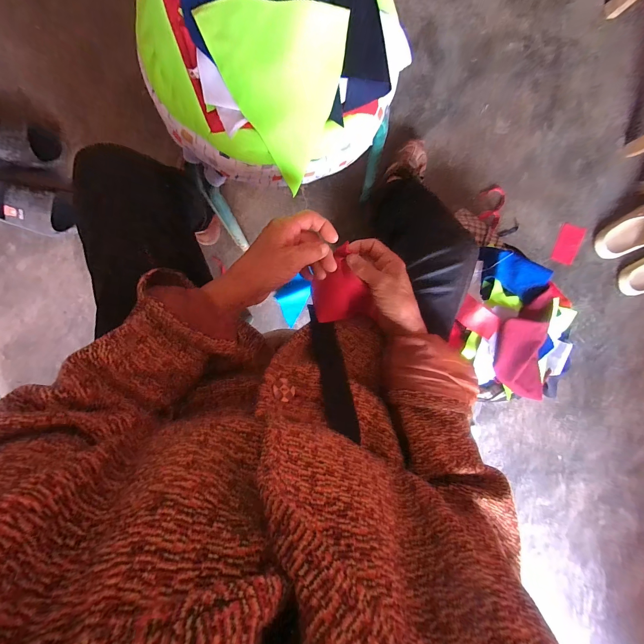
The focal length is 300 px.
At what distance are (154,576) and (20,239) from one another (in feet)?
3.065

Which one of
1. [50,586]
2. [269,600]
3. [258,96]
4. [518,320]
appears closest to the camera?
[269,600]

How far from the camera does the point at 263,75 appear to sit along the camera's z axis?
324 mm

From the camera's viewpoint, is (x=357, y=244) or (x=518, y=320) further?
(x=518, y=320)

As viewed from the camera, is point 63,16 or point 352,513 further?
point 63,16

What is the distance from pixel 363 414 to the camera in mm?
326

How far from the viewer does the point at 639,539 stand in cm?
86.7

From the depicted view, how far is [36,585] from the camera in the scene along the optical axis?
5.69 inches

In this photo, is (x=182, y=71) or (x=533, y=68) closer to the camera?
(x=182, y=71)

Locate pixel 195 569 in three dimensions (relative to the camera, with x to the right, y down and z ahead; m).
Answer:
(-0.058, 0.114, 0.138)

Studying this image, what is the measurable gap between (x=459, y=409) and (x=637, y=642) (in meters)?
1.309

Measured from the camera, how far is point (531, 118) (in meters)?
0.740

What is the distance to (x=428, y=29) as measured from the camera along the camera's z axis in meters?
0.721

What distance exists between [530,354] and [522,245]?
383 mm

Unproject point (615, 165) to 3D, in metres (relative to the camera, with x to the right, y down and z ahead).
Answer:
(0.759, -0.406, 0.776)

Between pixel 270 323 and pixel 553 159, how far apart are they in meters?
0.827

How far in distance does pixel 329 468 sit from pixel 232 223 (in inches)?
18.50

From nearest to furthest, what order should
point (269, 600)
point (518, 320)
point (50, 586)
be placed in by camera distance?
point (269, 600) → point (50, 586) → point (518, 320)

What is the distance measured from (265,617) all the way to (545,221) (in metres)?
0.969

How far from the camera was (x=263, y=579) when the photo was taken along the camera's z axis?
0.407ft

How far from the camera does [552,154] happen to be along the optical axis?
75.5 cm

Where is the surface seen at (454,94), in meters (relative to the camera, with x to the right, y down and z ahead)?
(0.331, -0.566, 0.747)

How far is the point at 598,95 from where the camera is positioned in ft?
2.526
